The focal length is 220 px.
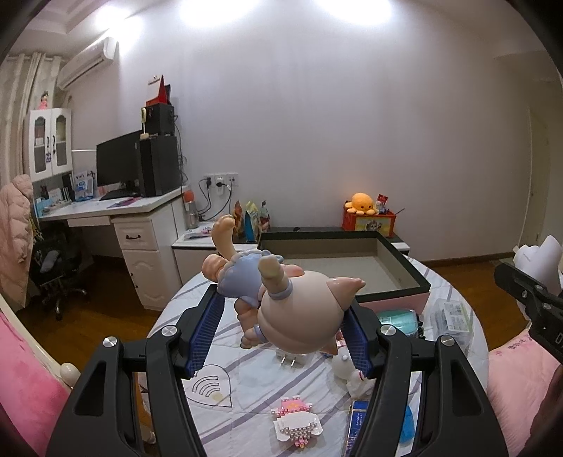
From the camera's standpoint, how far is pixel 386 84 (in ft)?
3.700

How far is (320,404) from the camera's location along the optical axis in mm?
174

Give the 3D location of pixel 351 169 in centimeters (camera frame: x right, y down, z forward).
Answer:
(51.3, -42.2, 137.7)

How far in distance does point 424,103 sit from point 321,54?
849mm

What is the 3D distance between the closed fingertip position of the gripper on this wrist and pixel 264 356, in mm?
167

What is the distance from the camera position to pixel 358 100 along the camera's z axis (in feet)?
3.930

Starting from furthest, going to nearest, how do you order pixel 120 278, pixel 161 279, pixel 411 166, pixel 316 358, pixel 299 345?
1. pixel 120 278
2. pixel 411 166
3. pixel 161 279
4. pixel 316 358
5. pixel 299 345

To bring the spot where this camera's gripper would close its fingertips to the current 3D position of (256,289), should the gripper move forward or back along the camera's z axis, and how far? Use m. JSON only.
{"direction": "back", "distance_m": 0.028}

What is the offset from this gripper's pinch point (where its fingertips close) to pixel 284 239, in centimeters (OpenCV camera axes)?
(1.8, -1.6, 35.3)

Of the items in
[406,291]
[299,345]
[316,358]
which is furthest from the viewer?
[406,291]

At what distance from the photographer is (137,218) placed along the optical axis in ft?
3.229

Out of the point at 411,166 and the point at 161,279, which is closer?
the point at 161,279

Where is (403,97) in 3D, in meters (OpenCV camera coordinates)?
(0.920, -0.969, 1.149)

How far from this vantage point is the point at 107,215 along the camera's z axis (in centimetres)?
98.2

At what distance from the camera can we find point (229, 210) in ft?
4.937

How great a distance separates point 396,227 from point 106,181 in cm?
230.8

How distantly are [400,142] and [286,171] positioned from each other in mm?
860

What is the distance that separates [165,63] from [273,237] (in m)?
1.662

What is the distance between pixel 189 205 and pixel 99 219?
0.629m

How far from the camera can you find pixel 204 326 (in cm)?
8.1

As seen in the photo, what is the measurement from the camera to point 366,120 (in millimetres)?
1245

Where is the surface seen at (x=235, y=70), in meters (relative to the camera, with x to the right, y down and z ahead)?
(-0.277, -1.096, 1.155)

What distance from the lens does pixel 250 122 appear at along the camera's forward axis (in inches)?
50.89

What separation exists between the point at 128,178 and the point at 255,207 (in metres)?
0.964

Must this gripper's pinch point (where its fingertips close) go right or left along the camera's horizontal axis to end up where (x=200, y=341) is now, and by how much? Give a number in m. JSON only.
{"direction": "left", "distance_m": 0.030}

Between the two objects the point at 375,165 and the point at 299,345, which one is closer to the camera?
the point at 299,345

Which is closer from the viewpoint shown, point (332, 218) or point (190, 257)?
point (190, 257)
